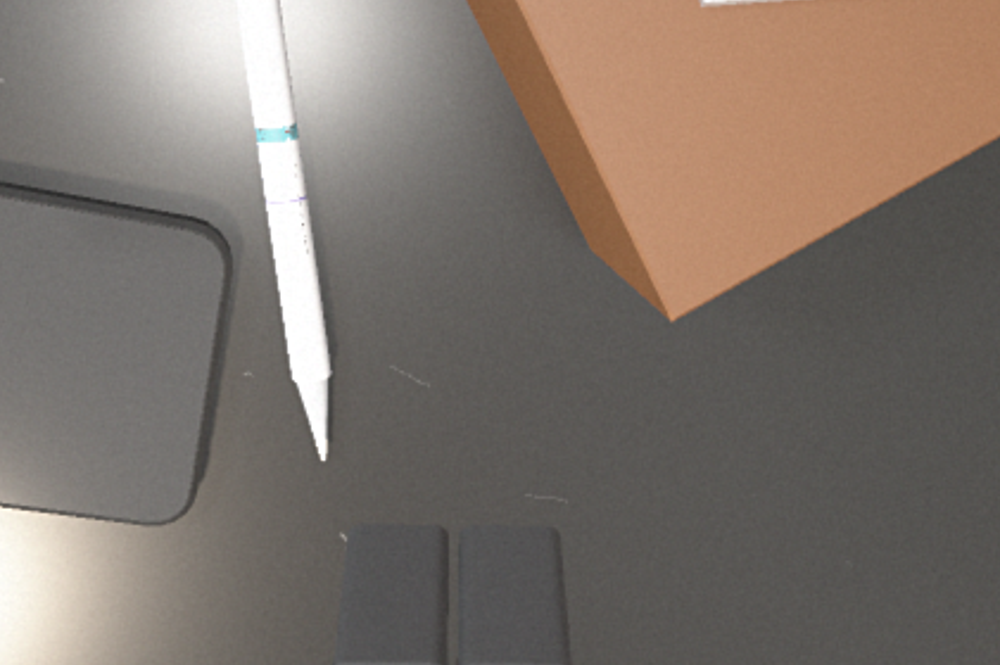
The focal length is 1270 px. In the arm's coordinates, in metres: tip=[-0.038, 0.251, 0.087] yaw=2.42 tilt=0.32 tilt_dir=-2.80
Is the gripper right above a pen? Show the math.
Pen: at (279, 148)
Spot straight below the gripper: (335, 217)
Gap right in the image ≈ -0.012 m
Gap up in the image ≈ 0.017 m
Image right, in the arm's axes = (cos(yaw), sin(yaw)) = (cos(2.42), sin(2.42)) = (-0.751, 0.661)
Image up, in the arm's axes = (-sin(yaw), cos(yaw)) = (-0.661, -0.751)
Move = gap right * image right + gap up * image up = -0.012 * (-0.751, 0.661) + 0.017 * (-0.661, -0.751) = (-0.002, -0.021) m
Goal = tip + move = (-0.038, 0.251) + (-0.002, -0.021) = (-0.040, 0.230) m
Length of the move = sqrt((-0.002)^2 + (-0.021)^2) = 0.021 m
Lined up (within 0.02 m)? 0.021 >= 0.02, so no
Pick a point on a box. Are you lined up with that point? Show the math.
Box: at (756, 89)
Spot straight below the gripper: (335, 217)
Gap right in the image ≈ 0.072 m
Gap up in the image ≈ 0.034 m
Image right, in the arm's axes = (cos(yaw), sin(yaw)) = (cos(2.42), sin(2.42)) = (-0.751, 0.661)
Image up, in the arm's axes = (-sin(yaw), cos(yaw)) = (-0.661, -0.751)
Move = gap right * image right + gap up * image up = 0.072 * (-0.751, 0.661) + 0.034 * (-0.661, -0.751) = (-0.077, 0.022) m
Goal = tip + move = (-0.038, 0.251) + (-0.077, 0.022) = (-0.115, 0.273) m
Length of the move = sqrt((-0.077)^2 + 0.022^2) = 0.080 m
Lined up (within 0.02 m)? 0.080 >= 0.02, so no
